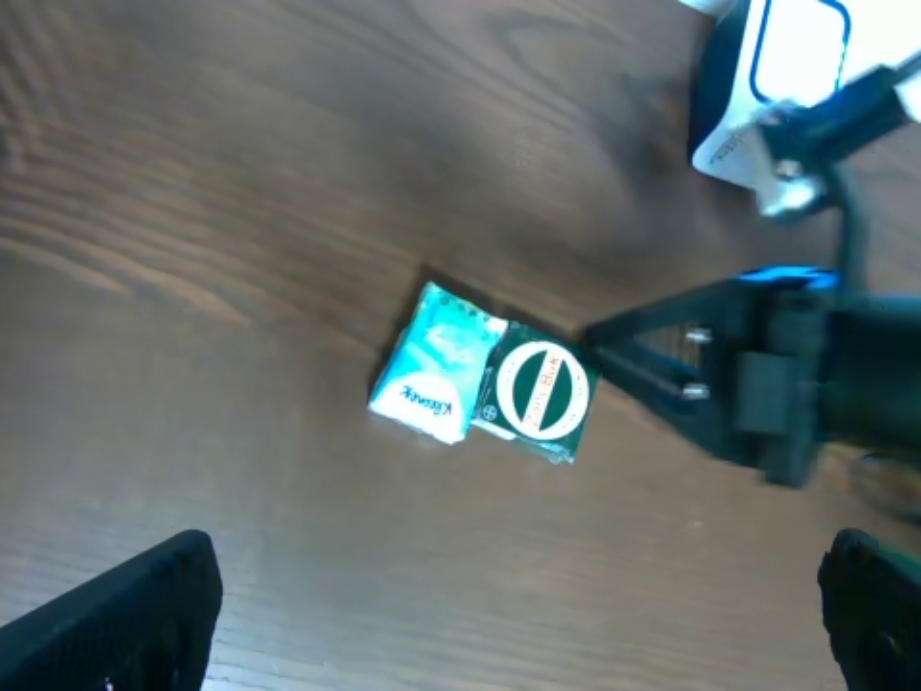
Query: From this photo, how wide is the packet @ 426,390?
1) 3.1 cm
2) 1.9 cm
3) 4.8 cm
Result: 3
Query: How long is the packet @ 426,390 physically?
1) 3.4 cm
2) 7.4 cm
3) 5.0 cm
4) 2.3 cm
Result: 2
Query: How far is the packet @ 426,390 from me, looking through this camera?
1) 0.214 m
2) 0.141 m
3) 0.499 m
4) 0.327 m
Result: 4
